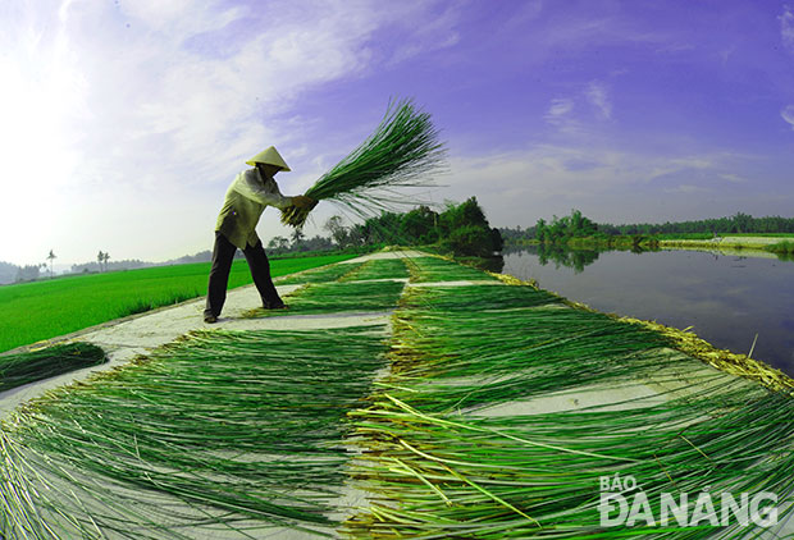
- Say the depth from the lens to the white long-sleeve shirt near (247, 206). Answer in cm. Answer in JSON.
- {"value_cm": 367.4}
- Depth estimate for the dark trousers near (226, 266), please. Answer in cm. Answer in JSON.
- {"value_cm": 367.2}
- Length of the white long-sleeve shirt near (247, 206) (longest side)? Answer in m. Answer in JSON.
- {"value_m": 0.648}
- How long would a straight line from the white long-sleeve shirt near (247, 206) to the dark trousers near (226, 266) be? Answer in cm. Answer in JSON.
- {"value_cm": 57.6}
